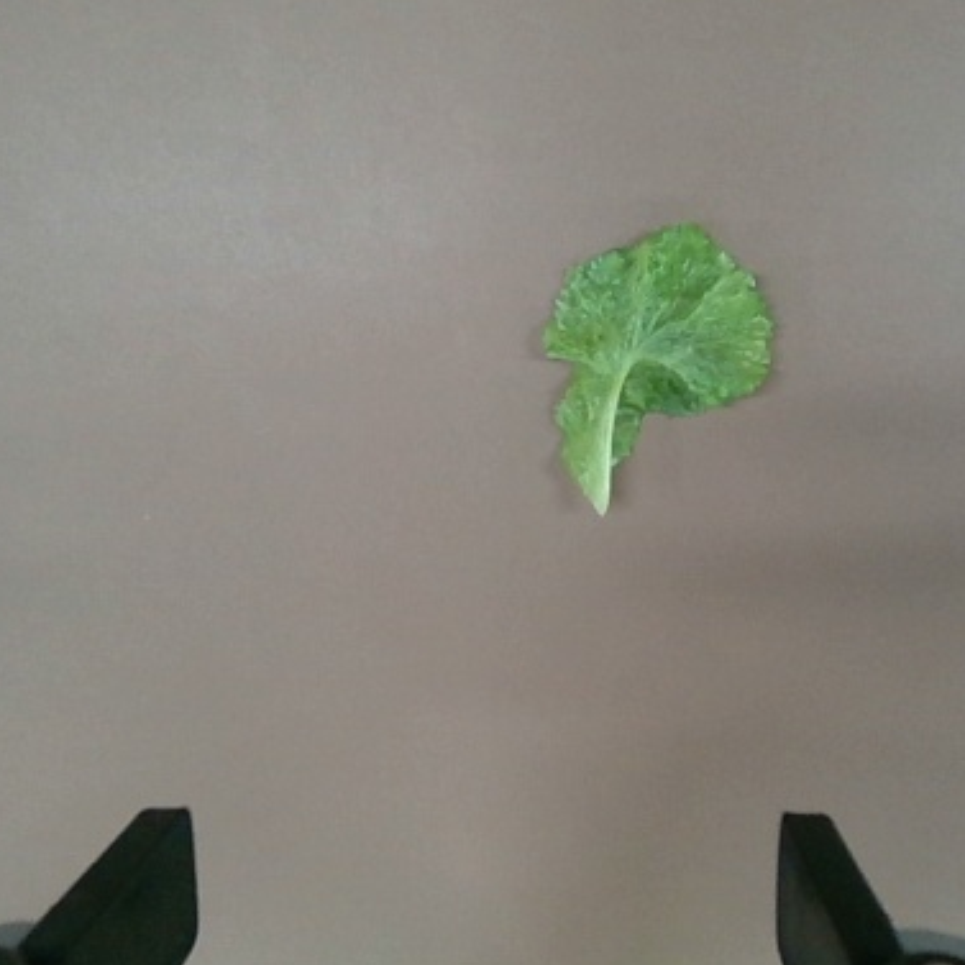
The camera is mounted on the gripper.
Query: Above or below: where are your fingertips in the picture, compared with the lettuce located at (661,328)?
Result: Below
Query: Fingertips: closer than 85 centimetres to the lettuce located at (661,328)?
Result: Yes
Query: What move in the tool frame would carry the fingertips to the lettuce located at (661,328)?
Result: Right by 7.5 centimetres, then up by 12.2 centimetres, then forward by 42.6 centimetres
